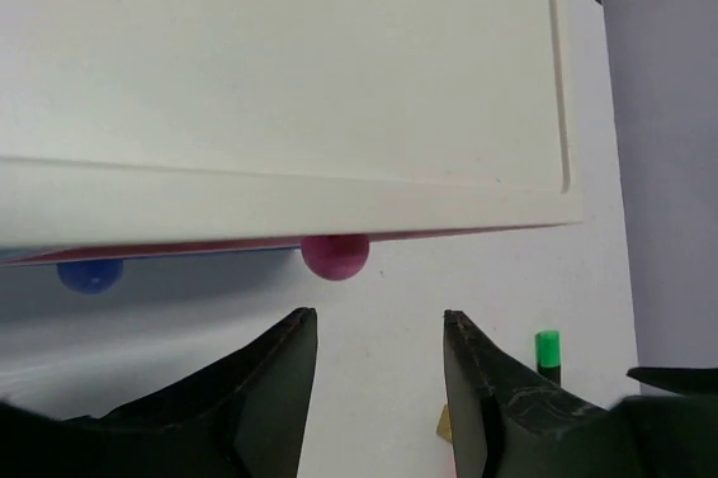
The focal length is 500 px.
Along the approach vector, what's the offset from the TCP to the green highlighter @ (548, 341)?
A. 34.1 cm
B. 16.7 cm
B.
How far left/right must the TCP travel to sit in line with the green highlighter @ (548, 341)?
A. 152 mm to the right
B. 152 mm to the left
A.
